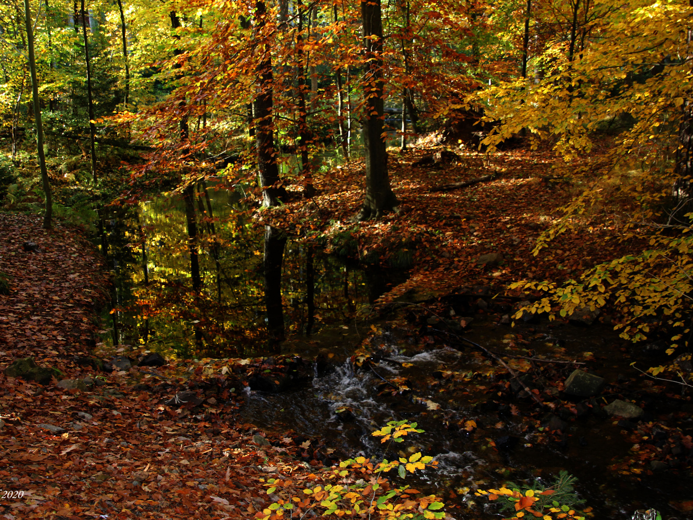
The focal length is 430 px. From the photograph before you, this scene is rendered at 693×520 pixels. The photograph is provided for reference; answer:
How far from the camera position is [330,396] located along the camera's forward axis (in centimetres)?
644

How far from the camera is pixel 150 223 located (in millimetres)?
17975

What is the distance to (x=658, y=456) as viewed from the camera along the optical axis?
473 centimetres

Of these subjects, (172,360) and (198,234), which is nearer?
(172,360)

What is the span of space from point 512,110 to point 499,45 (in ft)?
53.8

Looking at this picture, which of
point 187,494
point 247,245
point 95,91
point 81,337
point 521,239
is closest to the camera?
point 187,494

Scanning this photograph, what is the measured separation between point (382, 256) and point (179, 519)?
872 cm

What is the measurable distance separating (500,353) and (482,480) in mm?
2637

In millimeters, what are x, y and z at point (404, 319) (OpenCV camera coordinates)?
(1139, 1161, 8447)

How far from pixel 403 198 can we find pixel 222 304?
646 centimetres

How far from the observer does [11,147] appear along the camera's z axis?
2130 centimetres

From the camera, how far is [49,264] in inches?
394

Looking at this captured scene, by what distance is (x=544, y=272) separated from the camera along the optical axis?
350 inches

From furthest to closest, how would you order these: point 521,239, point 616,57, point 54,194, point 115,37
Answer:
1. point 115,37
2. point 54,194
3. point 521,239
4. point 616,57

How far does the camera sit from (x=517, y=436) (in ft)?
17.3

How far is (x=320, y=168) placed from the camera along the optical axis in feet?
57.9

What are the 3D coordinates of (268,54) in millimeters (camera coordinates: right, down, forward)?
(-1420, -3753, 7859)

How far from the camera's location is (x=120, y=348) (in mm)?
7454

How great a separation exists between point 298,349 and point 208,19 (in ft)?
65.9

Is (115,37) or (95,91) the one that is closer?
(95,91)

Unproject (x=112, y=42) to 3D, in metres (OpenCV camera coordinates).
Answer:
(-14.31, -13.27, 26.17)

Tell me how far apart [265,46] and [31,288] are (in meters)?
6.51

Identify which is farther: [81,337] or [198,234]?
[198,234]
